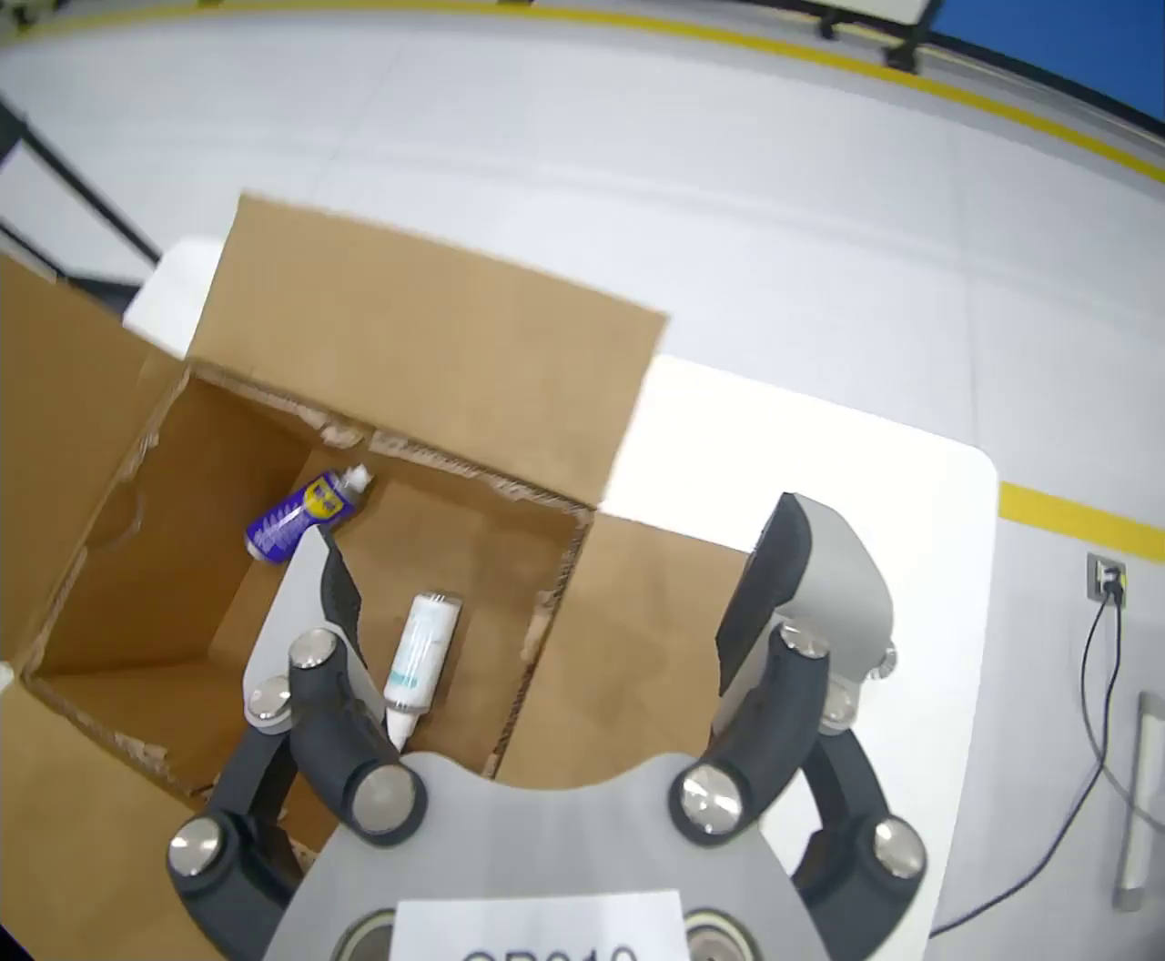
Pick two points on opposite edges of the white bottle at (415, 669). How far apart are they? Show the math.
Real size ≈ 3.8 cm
Edges: (393, 662), (439, 677)
Size in pixels = sqrt((439 - 393)^2 + (677 - 662)^2) = 48 px
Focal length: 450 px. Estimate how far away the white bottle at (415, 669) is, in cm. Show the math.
Depth = focal length * real size / size in pixels = 450 * 3.8 / 48 = 35.6 cm
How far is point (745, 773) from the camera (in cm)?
6.3
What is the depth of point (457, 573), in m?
0.396
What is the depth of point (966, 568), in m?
0.403
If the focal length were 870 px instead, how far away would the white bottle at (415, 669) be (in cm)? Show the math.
Depth = focal length * real size / size in pixels = 870 * 3.8 / 48 = 68.9 cm
